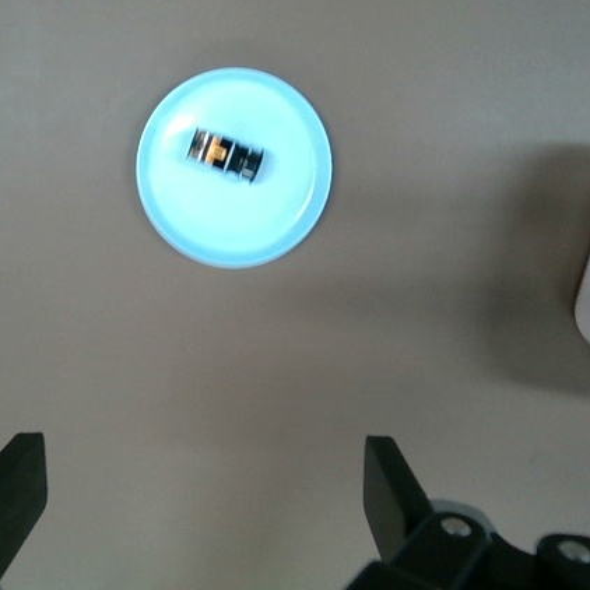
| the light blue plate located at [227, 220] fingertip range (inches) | 15.1 |
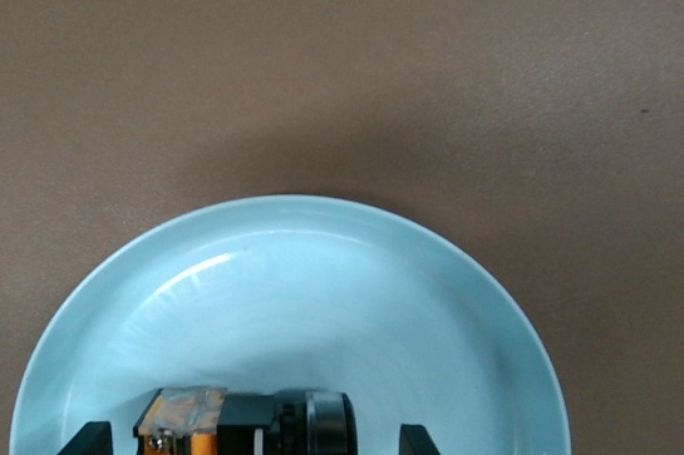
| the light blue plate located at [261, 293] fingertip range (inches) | 2.1 |
